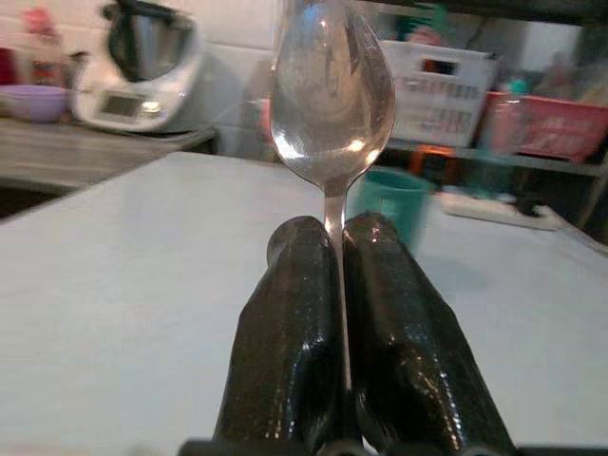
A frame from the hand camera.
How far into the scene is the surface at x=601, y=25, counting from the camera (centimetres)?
91.2 centimetres
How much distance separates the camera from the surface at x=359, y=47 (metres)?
0.117 metres
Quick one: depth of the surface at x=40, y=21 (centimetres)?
95.9 centimetres
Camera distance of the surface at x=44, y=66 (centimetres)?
99.8 centimetres
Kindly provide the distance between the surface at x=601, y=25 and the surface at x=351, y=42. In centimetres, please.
113.3 centimetres
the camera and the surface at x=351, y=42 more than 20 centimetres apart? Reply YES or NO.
NO
